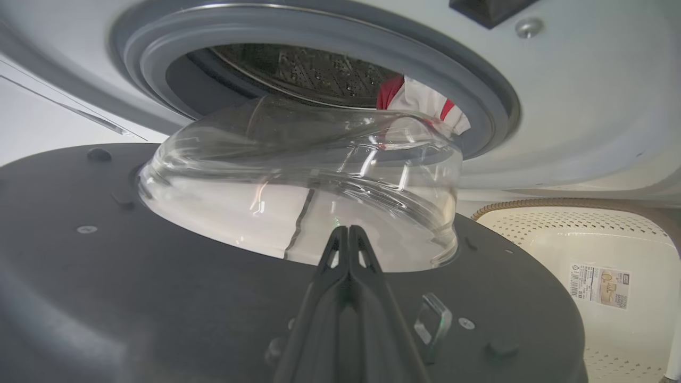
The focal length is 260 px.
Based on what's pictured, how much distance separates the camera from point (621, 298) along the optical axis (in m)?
0.353

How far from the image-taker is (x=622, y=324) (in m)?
0.345

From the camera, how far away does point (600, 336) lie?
14.37 inches

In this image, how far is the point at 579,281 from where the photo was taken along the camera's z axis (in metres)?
0.409

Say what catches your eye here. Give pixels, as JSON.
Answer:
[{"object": "big white washing machine", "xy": [558, 106]}]

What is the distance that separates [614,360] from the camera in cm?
33.8

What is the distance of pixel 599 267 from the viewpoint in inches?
15.14

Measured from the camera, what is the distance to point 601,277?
381 millimetres

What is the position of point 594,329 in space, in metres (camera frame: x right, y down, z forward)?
(0.394, 0.214, 0.374)

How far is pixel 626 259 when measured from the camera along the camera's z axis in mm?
352

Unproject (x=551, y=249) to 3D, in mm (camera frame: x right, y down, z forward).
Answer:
(352, 98, 415)
